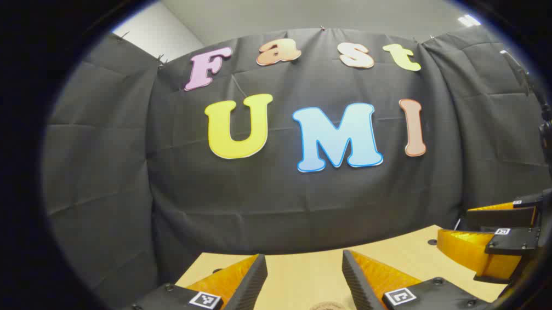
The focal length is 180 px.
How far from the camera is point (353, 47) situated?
0.848 m

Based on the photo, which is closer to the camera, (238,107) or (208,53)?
(238,107)

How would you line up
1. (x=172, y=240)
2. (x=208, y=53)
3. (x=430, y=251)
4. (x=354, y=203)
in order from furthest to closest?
(x=208, y=53) > (x=172, y=240) > (x=354, y=203) > (x=430, y=251)

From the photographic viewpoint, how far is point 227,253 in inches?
30.30

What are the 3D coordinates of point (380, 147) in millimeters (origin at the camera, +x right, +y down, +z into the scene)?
(498, -55, 732)

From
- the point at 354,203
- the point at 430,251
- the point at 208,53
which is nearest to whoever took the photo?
the point at 430,251

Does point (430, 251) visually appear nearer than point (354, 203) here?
Yes

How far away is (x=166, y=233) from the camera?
818mm

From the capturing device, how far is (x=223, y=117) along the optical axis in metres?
0.852

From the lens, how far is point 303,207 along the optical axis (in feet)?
2.468

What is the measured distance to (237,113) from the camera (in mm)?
864

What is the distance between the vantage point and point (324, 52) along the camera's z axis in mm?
867

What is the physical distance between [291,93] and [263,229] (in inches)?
30.51

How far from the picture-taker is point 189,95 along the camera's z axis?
0.932 m

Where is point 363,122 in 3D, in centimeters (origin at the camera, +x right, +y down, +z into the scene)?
(41.8, -18.9, 76.3)

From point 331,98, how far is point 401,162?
509 mm

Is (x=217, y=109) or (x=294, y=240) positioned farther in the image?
(x=217, y=109)

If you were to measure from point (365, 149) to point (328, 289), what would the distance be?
0.686 metres

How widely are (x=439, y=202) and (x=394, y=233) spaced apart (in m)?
0.357

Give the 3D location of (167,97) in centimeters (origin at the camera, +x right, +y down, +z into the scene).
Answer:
(-75.8, -46.6, 96.6)

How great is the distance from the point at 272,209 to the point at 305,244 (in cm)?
25.4

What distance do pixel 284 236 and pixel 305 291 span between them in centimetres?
39.6

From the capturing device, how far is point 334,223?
713mm
